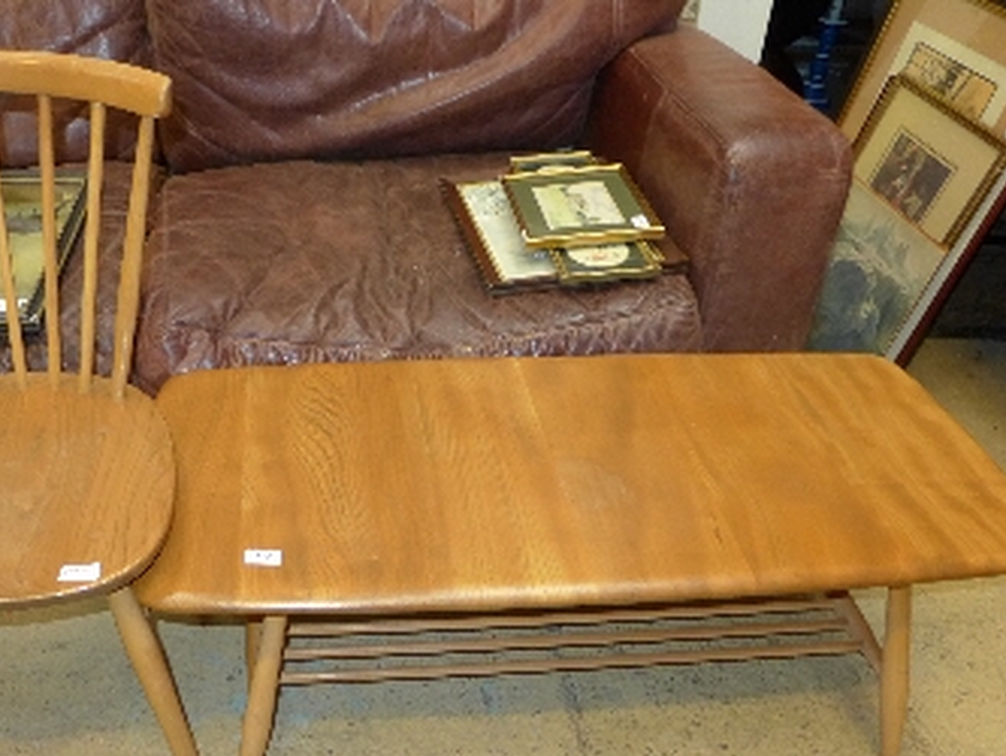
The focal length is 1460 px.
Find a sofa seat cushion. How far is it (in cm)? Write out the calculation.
Pixel: (361, 276)
Edges: (149, 258), (693, 306)
Size in the image = √((693 − 149)² + (306 − 258)²) = 546 px
Physical size ≈ 66.0 cm
Depth = focal length × physical size ÷ size in the image = 1460 × 66.0 ÷ 546 = 176.5 cm
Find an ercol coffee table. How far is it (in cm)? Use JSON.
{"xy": [572, 518], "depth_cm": 140.3}
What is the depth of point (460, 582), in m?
1.33
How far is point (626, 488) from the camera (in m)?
1.44
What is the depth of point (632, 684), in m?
1.73
